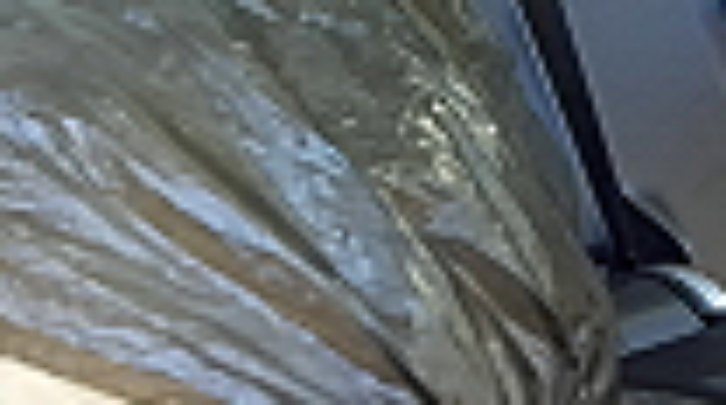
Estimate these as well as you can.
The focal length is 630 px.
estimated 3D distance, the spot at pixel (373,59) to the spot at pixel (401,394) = 9.8 centimeters
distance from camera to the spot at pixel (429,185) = 15.5 centimeters
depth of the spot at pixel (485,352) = 14.0 centimeters
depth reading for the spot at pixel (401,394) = 12.9 centimeters
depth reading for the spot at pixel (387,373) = 12.8 centimeters
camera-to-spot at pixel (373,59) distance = 18.4 centimeters
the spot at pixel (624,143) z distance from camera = 49.2 centimeters
